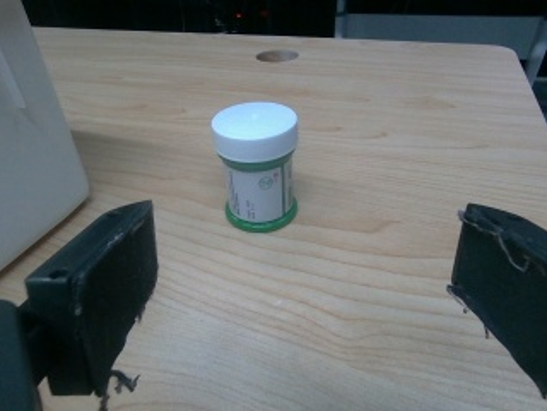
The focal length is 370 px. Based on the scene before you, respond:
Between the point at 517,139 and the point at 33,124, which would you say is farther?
the point at 517,139

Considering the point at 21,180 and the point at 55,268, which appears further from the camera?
the point at 21,180

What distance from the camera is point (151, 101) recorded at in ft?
1.115

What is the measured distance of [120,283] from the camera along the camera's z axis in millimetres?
73

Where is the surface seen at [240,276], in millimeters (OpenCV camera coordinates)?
(-15, 33, 171)

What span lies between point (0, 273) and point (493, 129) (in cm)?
32.0

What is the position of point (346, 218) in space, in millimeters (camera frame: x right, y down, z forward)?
(39, 7, 200)

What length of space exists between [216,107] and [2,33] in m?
0.184

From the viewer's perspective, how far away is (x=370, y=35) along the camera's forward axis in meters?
1.418

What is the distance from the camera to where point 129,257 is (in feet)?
0.251

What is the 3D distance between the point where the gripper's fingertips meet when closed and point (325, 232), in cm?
8.3

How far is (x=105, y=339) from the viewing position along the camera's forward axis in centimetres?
6.7

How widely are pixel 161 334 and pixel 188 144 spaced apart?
0.158 metres

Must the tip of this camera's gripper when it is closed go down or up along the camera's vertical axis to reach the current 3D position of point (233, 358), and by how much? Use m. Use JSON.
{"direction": "down", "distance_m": 0.051}

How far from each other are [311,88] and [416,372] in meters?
0.274

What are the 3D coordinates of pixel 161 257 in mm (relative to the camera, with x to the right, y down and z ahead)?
(-55, 26, 182)

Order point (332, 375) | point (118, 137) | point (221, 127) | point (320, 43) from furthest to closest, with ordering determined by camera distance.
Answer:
1. point (320, 43)
2. point (118, 137)
3. point (221, 127)
4. point (332, 375)

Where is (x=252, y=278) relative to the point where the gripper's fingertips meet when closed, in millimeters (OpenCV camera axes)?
(-17, 27, 57)

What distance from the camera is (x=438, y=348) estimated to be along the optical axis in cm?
14.0

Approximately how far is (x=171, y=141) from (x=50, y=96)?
0.103 meters

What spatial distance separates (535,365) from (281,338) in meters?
0.090

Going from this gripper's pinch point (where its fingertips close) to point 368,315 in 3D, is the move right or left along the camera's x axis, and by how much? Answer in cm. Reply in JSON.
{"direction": "right", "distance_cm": 3.2}

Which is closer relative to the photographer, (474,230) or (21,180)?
(474,230)

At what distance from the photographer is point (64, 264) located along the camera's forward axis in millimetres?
62

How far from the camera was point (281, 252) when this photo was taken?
0.182 metres

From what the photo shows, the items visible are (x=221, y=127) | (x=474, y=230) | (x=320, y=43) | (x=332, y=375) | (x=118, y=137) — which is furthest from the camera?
(x=320, y=43)

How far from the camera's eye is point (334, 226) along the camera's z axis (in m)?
0.196
